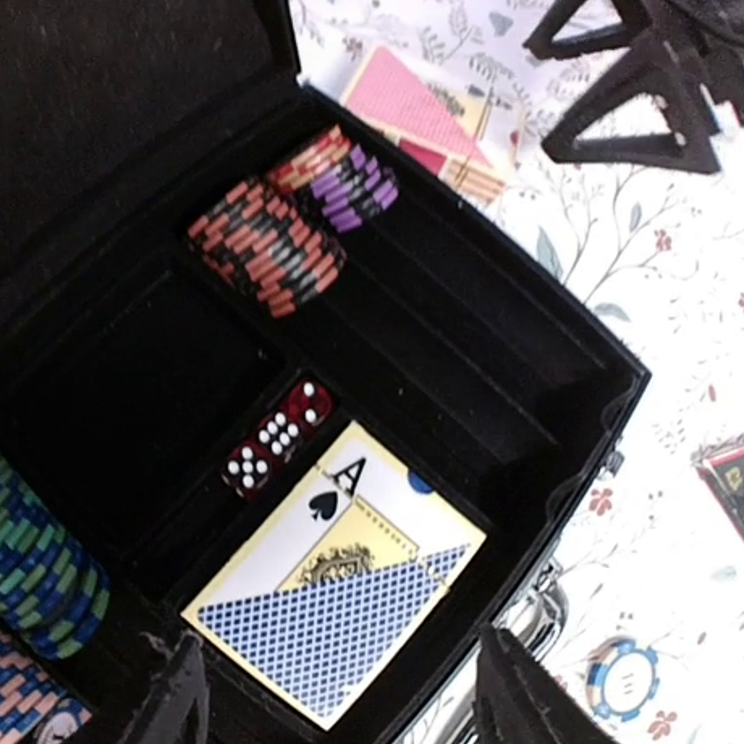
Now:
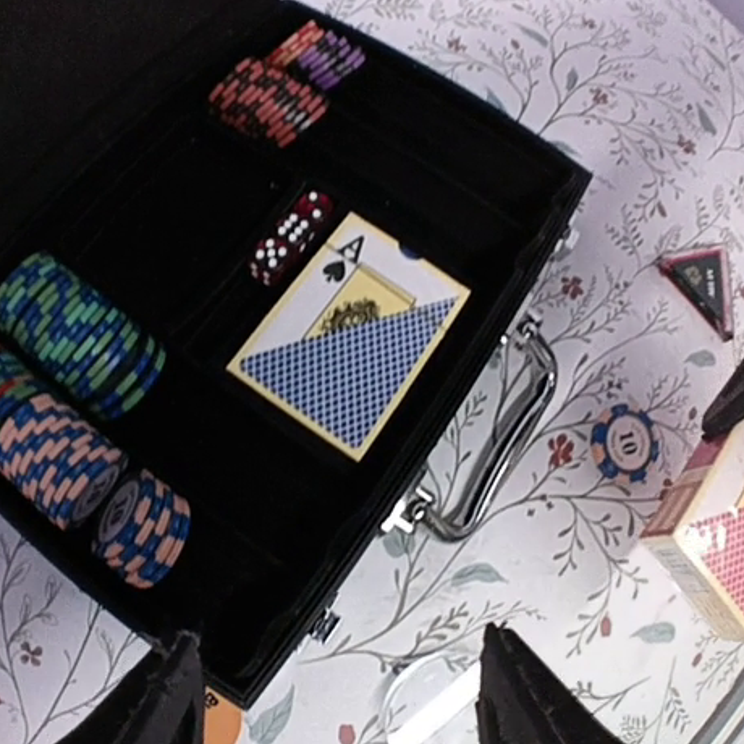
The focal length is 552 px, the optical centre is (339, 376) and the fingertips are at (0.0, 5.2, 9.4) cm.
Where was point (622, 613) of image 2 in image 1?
out of view
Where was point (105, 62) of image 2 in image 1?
[60, 169]
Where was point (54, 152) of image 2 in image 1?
out of view
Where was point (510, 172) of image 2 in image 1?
[555, 359]
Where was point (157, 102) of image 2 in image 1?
[120, 235]
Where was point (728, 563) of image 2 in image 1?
out of view
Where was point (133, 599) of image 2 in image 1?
out of view
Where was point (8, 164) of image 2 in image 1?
out of view
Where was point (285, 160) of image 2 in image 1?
[278, 335]
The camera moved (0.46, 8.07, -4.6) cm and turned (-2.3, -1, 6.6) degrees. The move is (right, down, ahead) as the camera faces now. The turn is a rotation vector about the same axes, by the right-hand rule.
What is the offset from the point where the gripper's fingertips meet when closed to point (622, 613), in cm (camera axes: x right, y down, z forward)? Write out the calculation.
Same point in image 1: out of view, so can't triangulate
Depth by eye ≈ 23.1 cm
Right of the camera ≈ 14.0 cm
Down from the camera ≈ 11.7 cm
Offset = (right, down, depth) − fingertips = (14.0, 11.7, 23.1) − (0.0, 5.2, 9.4) = (14.0, 6.5, 13.7) cm
Would closing now pinch that exact spot? no
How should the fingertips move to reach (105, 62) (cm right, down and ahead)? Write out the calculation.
Same point in image 1: (60, 169)
Lens distortion: too large to triangulate
Depth by eye ≈ 21.9 cm
Right of the camera ≈ -11.2 cm
Down from the camera ≈ -15.1 cm
Offset = (right, down, depth) − fingertips = (-11.2, -15.1, 21.9) − (0.0, 5.2, 9.4) = (-11.2, -20.3, 12.5) cm
Would closing now pinch that exact spot? no
